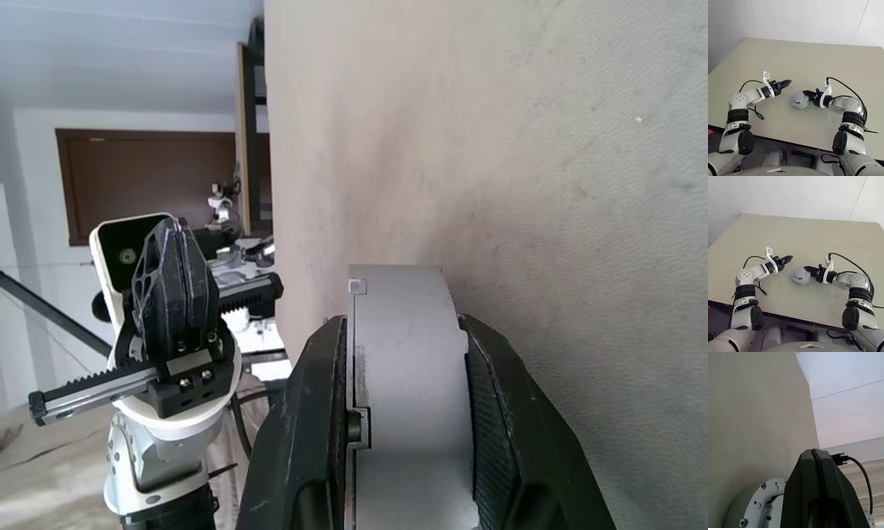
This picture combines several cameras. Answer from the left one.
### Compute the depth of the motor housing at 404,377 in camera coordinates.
7.9 cm

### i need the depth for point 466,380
7.9 cm

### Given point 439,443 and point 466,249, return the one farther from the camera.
Point 466,249

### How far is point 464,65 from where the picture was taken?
13.0 cm

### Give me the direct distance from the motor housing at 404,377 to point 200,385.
11.8 cm

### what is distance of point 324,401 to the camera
6.8 cm

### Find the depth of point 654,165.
7.3 cm

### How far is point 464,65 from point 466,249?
5.5 cm

